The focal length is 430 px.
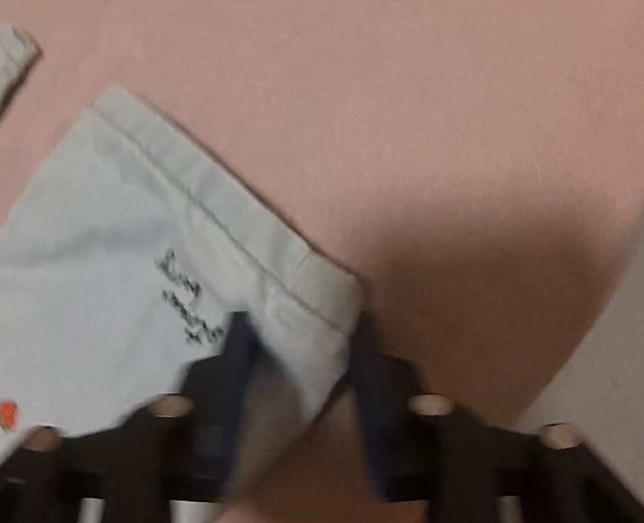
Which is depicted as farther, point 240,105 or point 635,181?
point 240,105

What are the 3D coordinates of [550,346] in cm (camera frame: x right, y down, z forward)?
(6.5, 2.5, 11.1)

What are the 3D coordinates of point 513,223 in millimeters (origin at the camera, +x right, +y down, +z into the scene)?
(57, -10, 121)

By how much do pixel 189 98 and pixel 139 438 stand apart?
14.1 cm

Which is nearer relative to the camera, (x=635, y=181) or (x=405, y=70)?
(x=635, y=181)

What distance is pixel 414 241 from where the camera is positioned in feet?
0.42

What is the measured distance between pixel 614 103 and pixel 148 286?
0.578ft

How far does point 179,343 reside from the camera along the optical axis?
0.14 meters

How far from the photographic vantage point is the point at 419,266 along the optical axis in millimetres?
126

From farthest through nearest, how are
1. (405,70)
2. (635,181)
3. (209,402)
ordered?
1. (405,70)
2. (635,181)
3. (209,402)

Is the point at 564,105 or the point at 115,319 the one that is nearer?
the point at 564,105

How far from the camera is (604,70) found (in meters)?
0.12

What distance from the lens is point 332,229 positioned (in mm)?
136

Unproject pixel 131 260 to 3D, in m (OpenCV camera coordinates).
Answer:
(-0.070, 0.000, 0.150)

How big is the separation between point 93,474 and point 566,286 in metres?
0.13

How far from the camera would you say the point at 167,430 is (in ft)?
0.25

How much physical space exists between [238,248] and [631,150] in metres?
0.14

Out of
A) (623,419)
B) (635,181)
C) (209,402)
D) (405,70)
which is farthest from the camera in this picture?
(623,419)

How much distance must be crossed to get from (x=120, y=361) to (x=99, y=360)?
0.035 ft

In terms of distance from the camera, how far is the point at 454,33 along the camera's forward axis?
5.53 inches

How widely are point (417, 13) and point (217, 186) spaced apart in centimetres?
10.2

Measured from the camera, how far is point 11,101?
221 mm

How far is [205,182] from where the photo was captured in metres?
0.15
